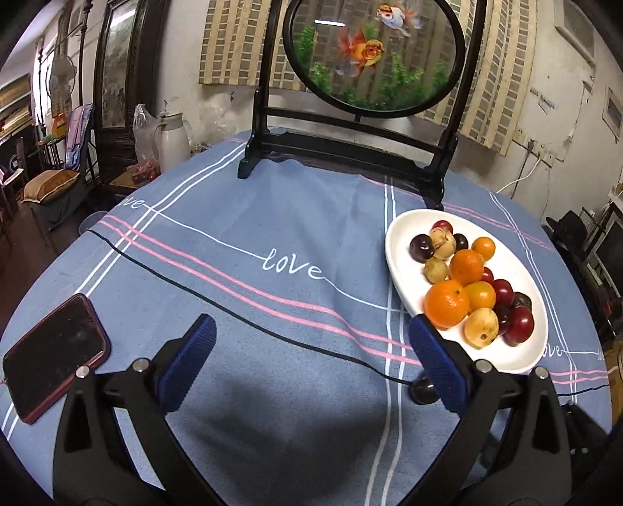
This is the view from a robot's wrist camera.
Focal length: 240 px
Next: the spot at (328,394) or the spot at (184,88), which is closer to the camera? -> the spot at (328,394)
Can you tell how far the spot at (253,349) is from the camera? -> about 16.9 cm
Estimate the distance from the camera to the spot at (290,168). -> about 40.9 cm
depth check: the spot at (351,290) beyond the spot at (447,218)? True or false? -> false
Tell me the distance from the viewpoint to the spot at (187,149). -> about 79.4 cm
